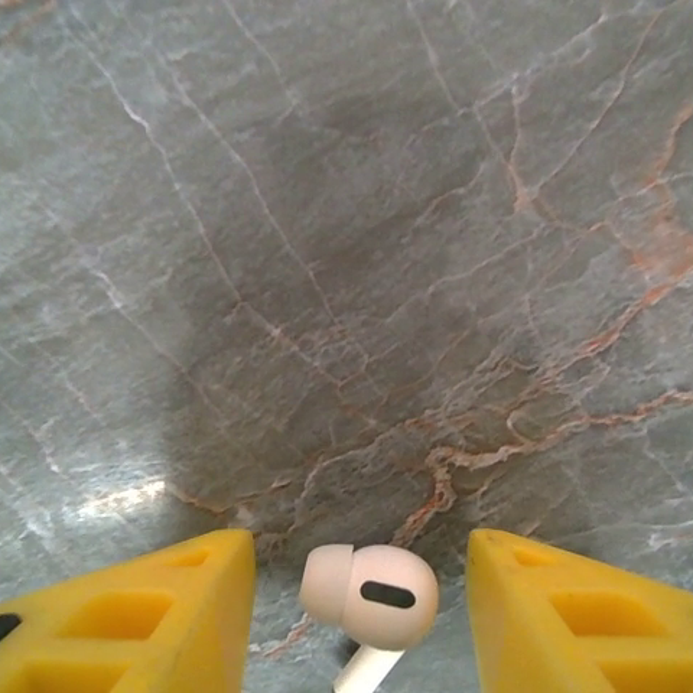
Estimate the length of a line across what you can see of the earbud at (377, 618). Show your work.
Real size: about 1.9 cm
Edges: (314, 618), (433, 618)
Apparent size = 433 - 314 = 119 px
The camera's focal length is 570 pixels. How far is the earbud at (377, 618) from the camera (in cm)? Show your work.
Depth = focal length * real size / apparent size = 570 * 1.9 / 119 = 9.1 cm
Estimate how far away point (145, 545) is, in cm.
9.5
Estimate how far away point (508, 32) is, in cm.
7.3
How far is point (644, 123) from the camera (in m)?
0.076
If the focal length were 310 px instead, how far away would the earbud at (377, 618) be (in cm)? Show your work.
Depth = focal length * real size / apparent size = 310 * 1.9 / 119 = 4.9 cm
